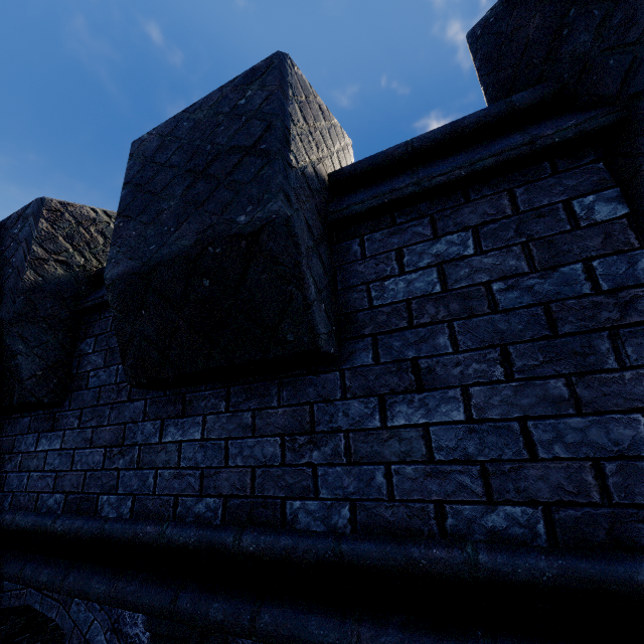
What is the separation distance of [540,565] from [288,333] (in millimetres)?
1262

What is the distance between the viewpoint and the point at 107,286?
2.00 m

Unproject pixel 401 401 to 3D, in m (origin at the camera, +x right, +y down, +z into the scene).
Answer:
(0.37, 0.37, 1.50)

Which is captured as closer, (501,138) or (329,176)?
(501,138)

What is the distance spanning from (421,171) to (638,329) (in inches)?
48.0

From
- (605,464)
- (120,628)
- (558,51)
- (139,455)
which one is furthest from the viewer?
(120,628)

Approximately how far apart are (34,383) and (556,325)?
136 inches

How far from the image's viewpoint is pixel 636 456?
1.10 meters

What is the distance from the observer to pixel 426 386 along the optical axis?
1.47m

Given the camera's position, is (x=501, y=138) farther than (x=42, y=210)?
No

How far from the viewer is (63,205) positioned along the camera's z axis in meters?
2.99

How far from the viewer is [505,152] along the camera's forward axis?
1.52 meters

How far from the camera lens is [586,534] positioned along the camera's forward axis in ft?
3.62

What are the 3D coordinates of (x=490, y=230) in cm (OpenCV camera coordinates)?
(81, -43, 154)

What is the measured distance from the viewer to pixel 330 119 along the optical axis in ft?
8.18

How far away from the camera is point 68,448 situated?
2.49 meters

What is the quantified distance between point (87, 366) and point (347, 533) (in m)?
2.49

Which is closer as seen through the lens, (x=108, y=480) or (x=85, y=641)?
(x=108, y=480)

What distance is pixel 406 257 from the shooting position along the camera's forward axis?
5.56 feet

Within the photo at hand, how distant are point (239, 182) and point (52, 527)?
104 inches

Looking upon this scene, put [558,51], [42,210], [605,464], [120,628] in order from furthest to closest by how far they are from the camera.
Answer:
[42,210] > [120,628] > [558,51] > [605,464]

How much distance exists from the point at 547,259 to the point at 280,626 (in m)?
2.07

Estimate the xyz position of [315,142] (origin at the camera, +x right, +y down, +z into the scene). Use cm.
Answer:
(-4, -113, 203)
